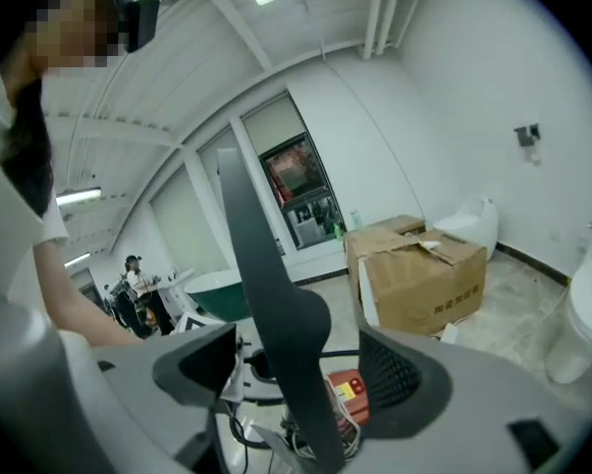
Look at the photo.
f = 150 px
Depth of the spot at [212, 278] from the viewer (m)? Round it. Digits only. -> 2.1
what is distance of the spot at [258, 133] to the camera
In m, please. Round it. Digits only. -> 1.9
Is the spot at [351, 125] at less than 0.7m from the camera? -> No
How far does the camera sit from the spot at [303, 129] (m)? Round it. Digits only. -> 1.8
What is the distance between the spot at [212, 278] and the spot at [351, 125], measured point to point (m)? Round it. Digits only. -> 2.7
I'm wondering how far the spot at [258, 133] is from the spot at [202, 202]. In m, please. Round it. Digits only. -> 1.3
